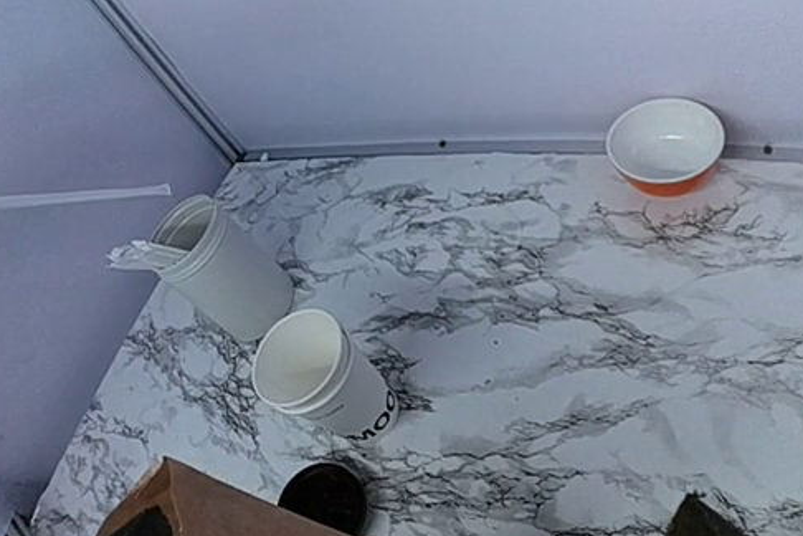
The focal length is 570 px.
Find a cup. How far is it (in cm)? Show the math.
Location: (314, 374)
Endpoints: (287, 413), (361, 353)
Apparent size = sqrt((361 - 287)^2 + (413 - 353)^2) = 95 px
Actual size: about 7.7 cm
Distance = focal length * actual size / apparent size = 570 * 7.7 / 95 = 46.2 cm
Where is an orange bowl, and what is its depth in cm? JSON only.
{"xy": [666, 143], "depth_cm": 53.6}
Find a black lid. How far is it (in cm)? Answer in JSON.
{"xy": [324, 493], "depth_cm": 48.7}
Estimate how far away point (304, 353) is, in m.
0.465
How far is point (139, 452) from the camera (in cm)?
64.3
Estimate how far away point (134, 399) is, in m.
0.708
